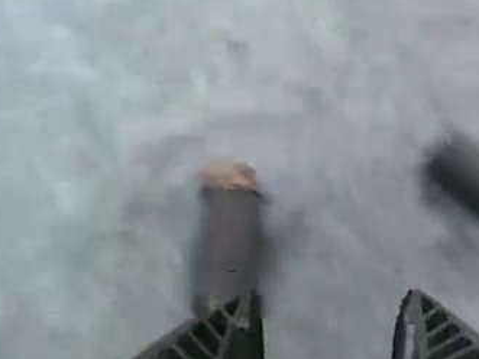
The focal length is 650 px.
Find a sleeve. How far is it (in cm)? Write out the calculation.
Position in the image: (226, 243)
Opposite edges: (195, 236), (264, 243)
Apparent size = √((264 - 195)² + (243 - 236)²) = 69 px
Physical size ≈ 2.0 cm
Distance from the camera = focal length · physical size / apparent size = 650 · 2.0 / 69 = 18.8 cm
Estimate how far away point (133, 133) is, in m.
0.208
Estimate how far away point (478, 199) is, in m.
0.196
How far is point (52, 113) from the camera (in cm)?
21.0
